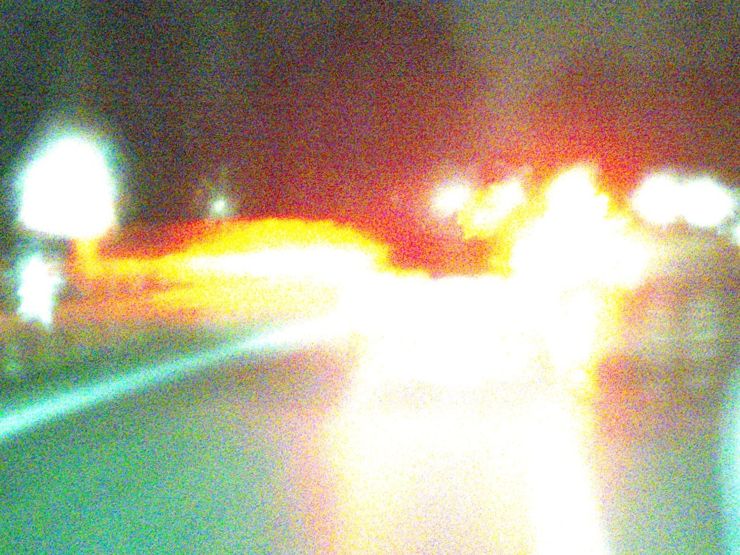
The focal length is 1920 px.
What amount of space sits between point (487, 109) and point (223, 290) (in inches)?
165

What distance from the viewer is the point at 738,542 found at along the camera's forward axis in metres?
9.65

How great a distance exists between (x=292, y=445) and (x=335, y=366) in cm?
201

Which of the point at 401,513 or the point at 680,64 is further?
the point at 680,64

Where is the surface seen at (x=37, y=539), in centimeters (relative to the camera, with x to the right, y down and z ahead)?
(-164, 128, 952)

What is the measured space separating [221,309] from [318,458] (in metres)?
12.3

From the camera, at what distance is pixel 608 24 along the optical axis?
24.7 m

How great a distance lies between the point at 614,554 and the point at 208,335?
1626 cm

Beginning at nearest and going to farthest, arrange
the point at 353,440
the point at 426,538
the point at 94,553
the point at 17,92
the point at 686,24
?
the point at 94,553 → the point at 426,538 → the point at 353,440 → the point at 686,24 → the point at 17,92

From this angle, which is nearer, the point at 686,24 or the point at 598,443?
the point at 598,443

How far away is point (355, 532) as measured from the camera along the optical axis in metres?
9.74

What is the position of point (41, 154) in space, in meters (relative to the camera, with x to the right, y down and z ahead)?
(-4.25, -1.59, 24.90)

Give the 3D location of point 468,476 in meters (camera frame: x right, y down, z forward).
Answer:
(0.63, 1.26, 12.21)

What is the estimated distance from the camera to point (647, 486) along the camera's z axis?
11.7 meters

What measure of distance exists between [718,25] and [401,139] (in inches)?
170

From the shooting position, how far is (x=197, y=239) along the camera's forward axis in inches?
990

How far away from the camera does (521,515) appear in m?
10.3

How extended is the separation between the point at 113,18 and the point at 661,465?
46.5ft

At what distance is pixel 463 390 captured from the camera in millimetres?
15224

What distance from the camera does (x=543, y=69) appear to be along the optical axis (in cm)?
2484

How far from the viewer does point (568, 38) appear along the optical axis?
2480cm

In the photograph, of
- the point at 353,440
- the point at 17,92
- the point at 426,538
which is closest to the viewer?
the point at 426,538
